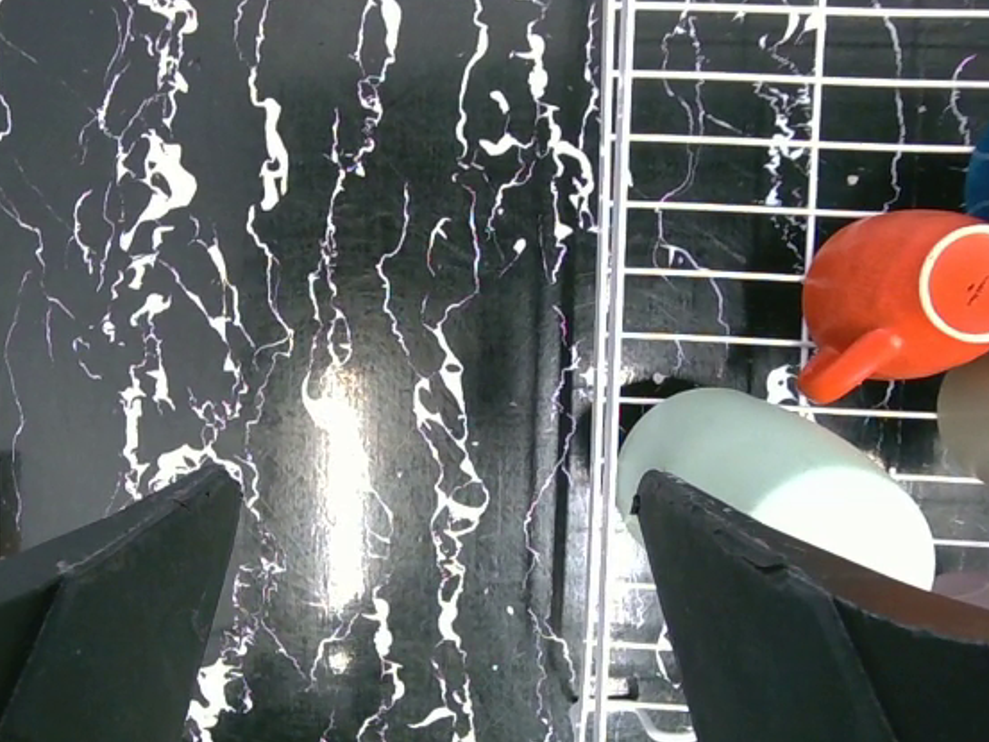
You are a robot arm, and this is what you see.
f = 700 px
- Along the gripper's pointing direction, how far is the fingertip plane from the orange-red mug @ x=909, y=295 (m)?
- The orange-red mug @ x=909, y=295: 0.090 metres.
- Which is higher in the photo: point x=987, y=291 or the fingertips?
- Point x=987, y=291 is higher in the photo.
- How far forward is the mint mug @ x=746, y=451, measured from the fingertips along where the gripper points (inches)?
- Estimated 1.5 inches.
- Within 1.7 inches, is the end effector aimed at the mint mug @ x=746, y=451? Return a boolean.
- False
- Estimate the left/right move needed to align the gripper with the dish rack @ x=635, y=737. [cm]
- Probably 9.3 centimetres to the right.
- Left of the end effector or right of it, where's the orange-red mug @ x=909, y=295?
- Looks like right.
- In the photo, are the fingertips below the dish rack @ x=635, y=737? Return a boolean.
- False.
